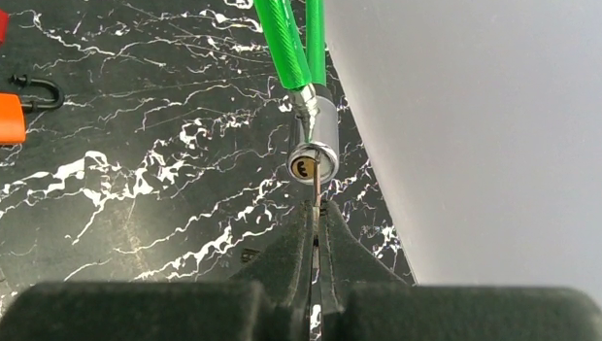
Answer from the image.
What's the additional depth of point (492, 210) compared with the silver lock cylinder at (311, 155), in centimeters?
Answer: Roughly 56.1 cm
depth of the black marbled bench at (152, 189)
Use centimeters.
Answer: Roughly 45.7 cm
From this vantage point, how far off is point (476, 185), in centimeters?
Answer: Roughly 73.3 cm
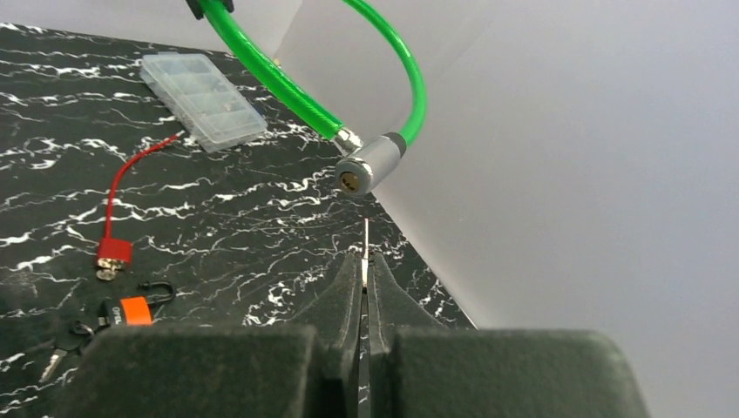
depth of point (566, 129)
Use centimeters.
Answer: Roughly 66.1 cm
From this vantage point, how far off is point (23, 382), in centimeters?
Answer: Roughly 35.0 cm
